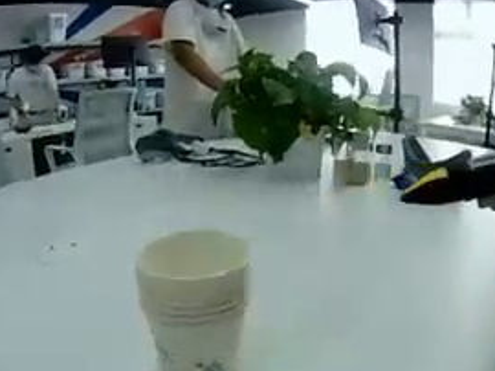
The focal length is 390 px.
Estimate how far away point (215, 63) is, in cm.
155.6
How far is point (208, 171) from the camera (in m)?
1.011
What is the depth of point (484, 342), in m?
0.318
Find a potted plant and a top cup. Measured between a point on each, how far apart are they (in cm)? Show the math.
Potted plant: at (288, 111), depth ≈ 81.2 cm
Top cup: at (198, 285), depth ≈ 22.1 cm
Difference in the image plane ≈ 33.5 cm
Depth difference = 81.2 − 22.1 = 59.1 cm
Straight-line distance = √(difference in the image plane² + depth difference²) = √(33.5² + 59.1²) = 67.9 cm
